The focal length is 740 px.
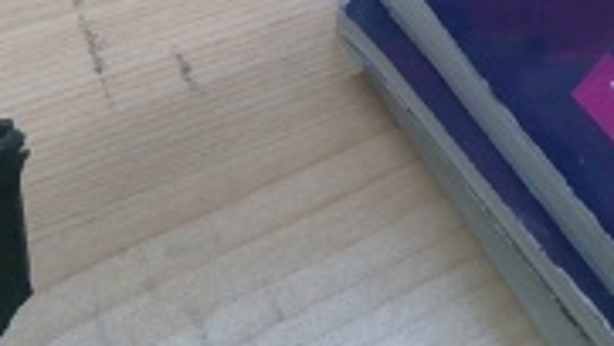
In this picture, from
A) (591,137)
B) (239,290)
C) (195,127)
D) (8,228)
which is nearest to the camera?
(8,228)

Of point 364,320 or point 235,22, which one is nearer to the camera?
point 364,320

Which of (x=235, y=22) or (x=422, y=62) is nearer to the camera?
(x=422, y=62)

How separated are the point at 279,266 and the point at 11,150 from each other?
8.5 centimetres

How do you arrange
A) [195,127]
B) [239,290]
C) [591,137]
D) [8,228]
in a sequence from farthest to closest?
[195,127] → [239,290] → [591,137] → [8,228]

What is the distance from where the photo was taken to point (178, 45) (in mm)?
197

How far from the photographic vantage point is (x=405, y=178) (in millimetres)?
177

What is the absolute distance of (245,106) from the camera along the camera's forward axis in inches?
7.36

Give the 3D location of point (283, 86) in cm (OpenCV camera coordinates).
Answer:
(-0.6, -2.3, 19.0)

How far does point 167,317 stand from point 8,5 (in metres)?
0.107

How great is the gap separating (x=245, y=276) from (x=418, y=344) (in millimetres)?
39

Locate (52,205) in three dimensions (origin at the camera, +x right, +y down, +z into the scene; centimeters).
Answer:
(-6.0, 0.7, 17.2)

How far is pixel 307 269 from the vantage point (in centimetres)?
16.4

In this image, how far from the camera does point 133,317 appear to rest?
15.9 centimetres

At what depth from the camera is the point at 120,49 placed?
19.6cm

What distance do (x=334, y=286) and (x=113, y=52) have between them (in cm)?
8.8

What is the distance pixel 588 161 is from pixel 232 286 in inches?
3.03

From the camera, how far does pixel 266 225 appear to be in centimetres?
17.0

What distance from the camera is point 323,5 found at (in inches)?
8.07

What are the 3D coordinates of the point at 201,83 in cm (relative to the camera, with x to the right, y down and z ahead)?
(-2.8, -2.4, 19.1)

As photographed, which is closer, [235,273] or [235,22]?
[235,273]

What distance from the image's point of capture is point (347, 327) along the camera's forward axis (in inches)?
6.23

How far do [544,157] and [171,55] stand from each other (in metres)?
0.102
